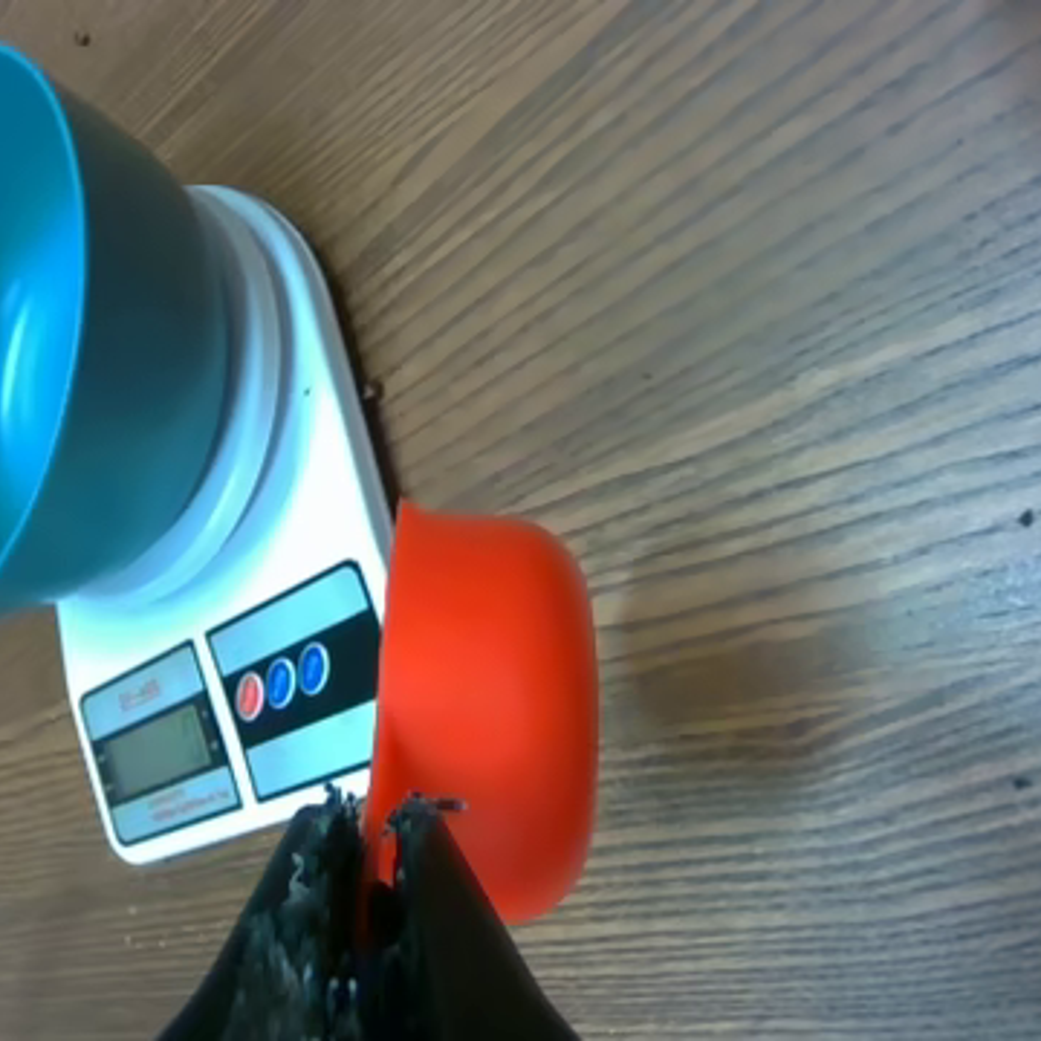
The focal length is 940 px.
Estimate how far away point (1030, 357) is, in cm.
18.6
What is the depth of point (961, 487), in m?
0.192
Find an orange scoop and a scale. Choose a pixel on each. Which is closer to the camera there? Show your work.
Orange scoop: at (490, 709), depth ≈ 12.2 cm
Scale: at (218, 640), depth ≈ 29.6 cm
Depths: 12.2 < 29.6
Answer: orange scoop
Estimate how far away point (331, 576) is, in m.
0.269
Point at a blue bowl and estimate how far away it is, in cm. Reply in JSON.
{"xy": [18, 322], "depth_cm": 33.9}
